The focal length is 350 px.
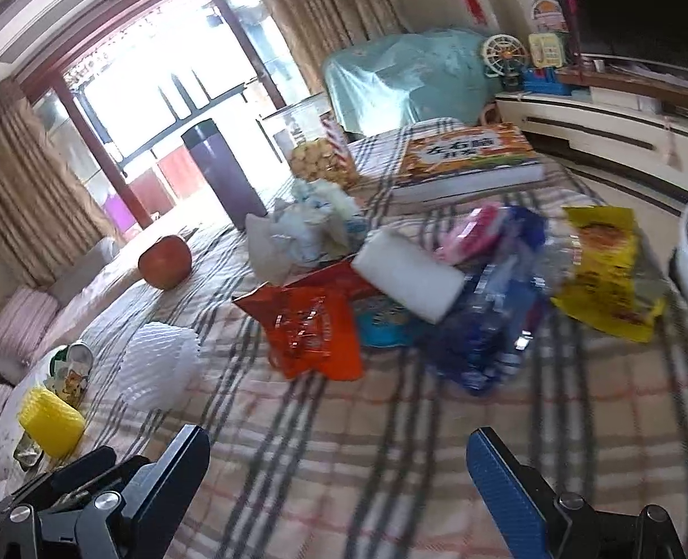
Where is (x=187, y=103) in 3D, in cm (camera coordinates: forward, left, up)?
(322.2, 166.9, 201.6)

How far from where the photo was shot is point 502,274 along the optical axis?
152 millimetres

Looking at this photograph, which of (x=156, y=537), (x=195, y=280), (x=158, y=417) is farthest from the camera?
(x=195, y=280)

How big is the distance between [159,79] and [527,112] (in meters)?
3.509

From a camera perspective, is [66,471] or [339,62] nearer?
[66,471]

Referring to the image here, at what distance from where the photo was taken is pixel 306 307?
0.216m

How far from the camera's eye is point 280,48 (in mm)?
2188

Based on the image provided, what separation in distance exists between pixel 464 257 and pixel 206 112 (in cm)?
401.5

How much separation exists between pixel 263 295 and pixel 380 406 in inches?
3.91

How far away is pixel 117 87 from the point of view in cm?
271.1

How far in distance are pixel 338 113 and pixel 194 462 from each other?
249.1 centimetres

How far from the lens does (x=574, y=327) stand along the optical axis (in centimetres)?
16.3

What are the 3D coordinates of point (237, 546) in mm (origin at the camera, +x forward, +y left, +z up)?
(139, 57, -140)

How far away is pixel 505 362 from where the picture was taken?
14.2 centimetres

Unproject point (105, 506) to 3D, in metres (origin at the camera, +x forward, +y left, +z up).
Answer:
(0.054, 0.056, -0.050)

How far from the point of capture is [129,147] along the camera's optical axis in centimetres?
313.0

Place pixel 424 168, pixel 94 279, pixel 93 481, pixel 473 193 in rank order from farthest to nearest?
pixel 94 279, pixel 424 168, pixel 473 193, pixel 93 481

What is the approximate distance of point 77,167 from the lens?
211.2cm

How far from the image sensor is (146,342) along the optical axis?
0.261 metres

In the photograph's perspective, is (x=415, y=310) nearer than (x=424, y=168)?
Yes

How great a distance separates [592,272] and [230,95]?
13.340ft

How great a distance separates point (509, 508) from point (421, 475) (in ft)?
0.253

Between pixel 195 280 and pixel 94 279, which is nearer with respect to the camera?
pixel 195 280
